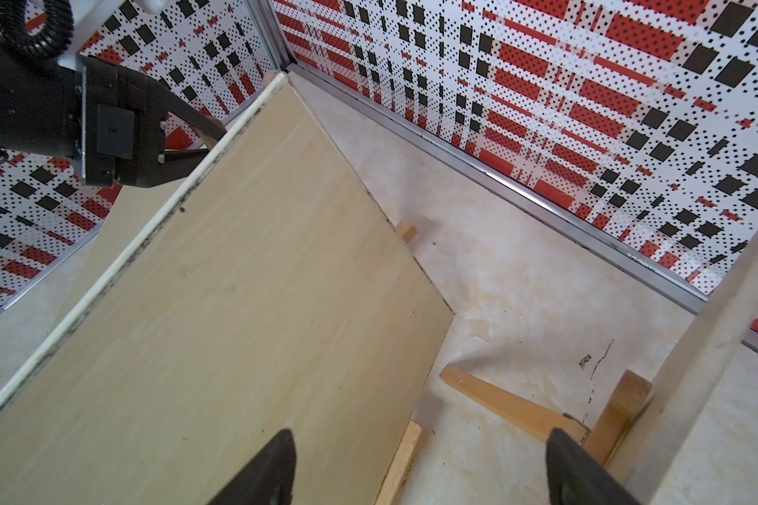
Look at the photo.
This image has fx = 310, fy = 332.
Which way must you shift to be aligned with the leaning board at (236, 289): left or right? In this image, the leaning board at (236, 289) sits on the gripper's left.
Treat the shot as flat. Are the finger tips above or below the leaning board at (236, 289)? The finger tips appear below the leaning board at (236, 289) in the shot.
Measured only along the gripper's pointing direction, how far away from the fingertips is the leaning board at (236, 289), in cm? The fingertips would come level with the leaning board at (236, 289) after a forward move of 9.0 cm.
